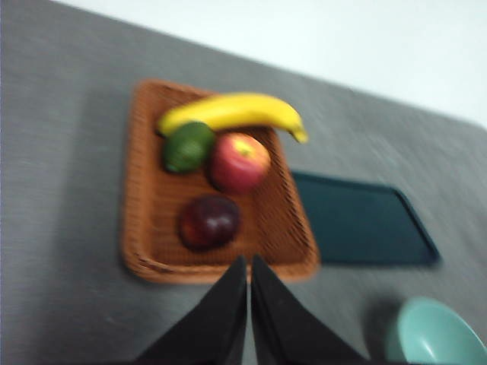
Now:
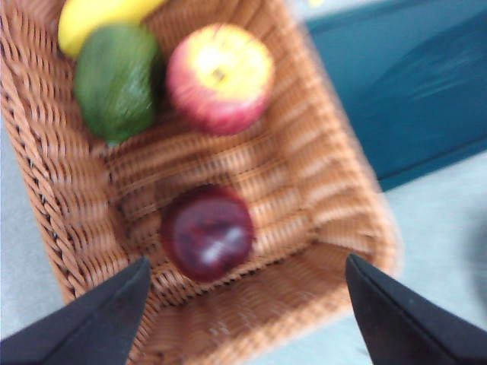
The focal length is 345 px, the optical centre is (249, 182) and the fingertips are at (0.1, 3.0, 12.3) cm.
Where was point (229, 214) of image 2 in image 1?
[228, 207]
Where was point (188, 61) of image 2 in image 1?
[231, 142]
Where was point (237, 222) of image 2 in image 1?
[231, 214]
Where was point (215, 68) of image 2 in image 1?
[244, 149]
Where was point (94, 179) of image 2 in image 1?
[153, 183]
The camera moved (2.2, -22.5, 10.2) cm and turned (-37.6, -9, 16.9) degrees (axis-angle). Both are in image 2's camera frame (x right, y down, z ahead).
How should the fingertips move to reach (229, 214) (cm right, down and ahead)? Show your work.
In image 1: (228, 207)
Lens distortion: small
Corrected for the turn = (228, 207) rotated by (37.6, 9, -16.9) degrees = (256, -45)
Parallax in y = -45 − 214 = -259 px
Pixels from centre = -45 − 182 = -227 px
Depth = (focal length × move down − pixels from centre × move ahead) / parallax = (345 × (-22.5) − (-227) × 10.2) / (-259) = (-7762.5 − (-2315.4)) / (-259) = -5447.1 / (-259) = 21.0 cm
Right of the camera = (x − centre x) × depth / focal length = (229 − 249) × 21.0 / 345 = -1.2 cm
Down from the camera = (y − centre y) × depth / focal length = (214 − 182) × 21.0 / 345 = 1.9 cm
From the fingertips = (right, down, depth) − fingertips = (-1.2, 1.9, 21.0) − (0.1, 3.0, 12.3) = (-1.3, -1.1, 8.7) cm
If I closed now, would that point be between the fingertips? no
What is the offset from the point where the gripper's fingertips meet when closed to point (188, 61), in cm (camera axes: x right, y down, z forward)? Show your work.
In image 1: (231, 142)
Lens distortion: small
Corrected for the turn = (231, 142) rotated by (37.6, 9, -16.9) degrees = (232, -148)
Parallax in y = -148 − 61 = -209 px
Pixels from centre = -148 − 182 = -330 px
Depth = (focal length × move down − pixels from centre × move ahead) / parallax = (345 × (-22.5) − (-330) × 10.2) / (-209) = (-7762.5 − (-3366)) / (-209) = -4396.5 / (-209) = 21.0 cm
Right of the camera = (x − centre x) × depth / focal length = (188 − 249) × 21.0 / 345 = -3.7 cm
Down from the camera = (y − centre y) × depth / focal length = (61 − 182) × 21.0 / 345 = -7.4 cm
From the fingertips = (right, down, depth) − fingertips = (-3.7, -7.4, 21.0) − (0.1, 3.0, 12.3) = (-3.8, -10.4, 8.7) cm
If I closed now, would that point be between the fingertips? no
